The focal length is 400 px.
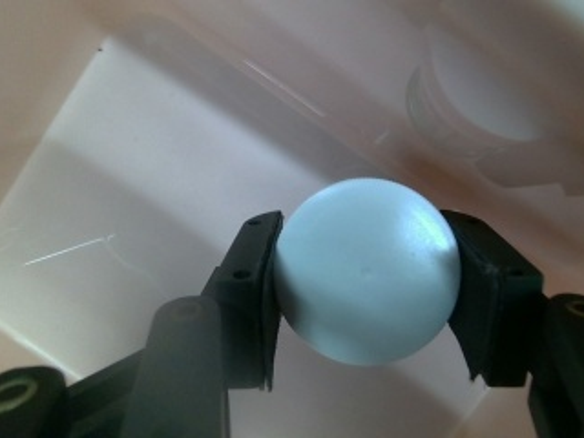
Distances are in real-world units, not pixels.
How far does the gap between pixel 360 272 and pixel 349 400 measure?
0.338ft

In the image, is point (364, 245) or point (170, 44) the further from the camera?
point (170, 44)

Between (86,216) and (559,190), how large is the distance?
18.6cm

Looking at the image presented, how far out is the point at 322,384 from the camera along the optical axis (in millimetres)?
162

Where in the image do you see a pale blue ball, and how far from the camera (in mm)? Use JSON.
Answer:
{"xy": [367, 272], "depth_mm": 82}

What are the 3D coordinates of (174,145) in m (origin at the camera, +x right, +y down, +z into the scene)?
(-0.045, -0.029, 0.157)

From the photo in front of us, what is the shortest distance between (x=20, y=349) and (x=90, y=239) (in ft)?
0.185

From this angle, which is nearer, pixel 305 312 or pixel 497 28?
pixel 305 312

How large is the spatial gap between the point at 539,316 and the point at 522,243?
9.2 cm

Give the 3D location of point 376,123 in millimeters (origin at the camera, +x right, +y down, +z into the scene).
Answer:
(32, -36, 148)

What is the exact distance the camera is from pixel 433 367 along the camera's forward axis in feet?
0.515

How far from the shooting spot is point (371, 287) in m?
0.082

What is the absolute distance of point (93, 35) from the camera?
15.3 centimetres

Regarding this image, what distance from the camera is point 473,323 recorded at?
0.078 m

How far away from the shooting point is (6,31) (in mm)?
127

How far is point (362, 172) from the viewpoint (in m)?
0.150

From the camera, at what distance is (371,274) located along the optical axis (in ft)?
0.268

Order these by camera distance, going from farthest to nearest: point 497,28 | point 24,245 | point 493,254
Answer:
point 24,245 > point 497,28 > point 493,254
